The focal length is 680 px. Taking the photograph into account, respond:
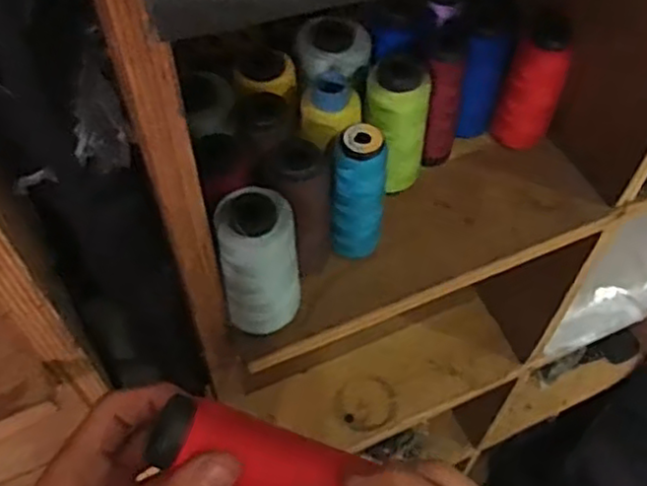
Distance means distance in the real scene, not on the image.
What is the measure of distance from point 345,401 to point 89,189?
1.564 ft

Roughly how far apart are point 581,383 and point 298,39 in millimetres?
826

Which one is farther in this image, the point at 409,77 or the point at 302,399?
the point at 302,399

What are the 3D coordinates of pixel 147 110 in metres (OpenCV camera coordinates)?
(-0.078, -0.059, 0.306)

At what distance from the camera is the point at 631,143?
0.504 m

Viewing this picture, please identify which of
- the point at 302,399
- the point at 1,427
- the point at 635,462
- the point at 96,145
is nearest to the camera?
the point at 96,145

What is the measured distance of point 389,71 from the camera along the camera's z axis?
1.526ft

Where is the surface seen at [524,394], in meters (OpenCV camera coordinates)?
(0.318, 0.240, 1.072)

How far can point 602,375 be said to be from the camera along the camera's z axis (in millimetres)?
1095

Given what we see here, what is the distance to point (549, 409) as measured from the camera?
1067 mm

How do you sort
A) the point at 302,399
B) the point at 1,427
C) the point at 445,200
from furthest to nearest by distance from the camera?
the point at 302,399, the point at 445,200, the point at 1,427

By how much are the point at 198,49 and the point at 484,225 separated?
0.900 feet

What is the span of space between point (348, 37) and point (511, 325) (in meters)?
0.432

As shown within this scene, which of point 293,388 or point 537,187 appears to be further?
point 293,388

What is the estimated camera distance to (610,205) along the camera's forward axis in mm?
549

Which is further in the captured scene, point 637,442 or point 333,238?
point 637,442

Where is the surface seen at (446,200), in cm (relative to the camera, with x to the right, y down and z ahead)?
(9.9, -3.4, 54.8)

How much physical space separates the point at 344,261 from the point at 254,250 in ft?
0.397

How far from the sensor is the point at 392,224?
20.97 inches

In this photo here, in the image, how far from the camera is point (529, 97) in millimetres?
543

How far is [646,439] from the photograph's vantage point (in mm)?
977

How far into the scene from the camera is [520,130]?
571 mm

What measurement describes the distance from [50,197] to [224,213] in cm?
9.6
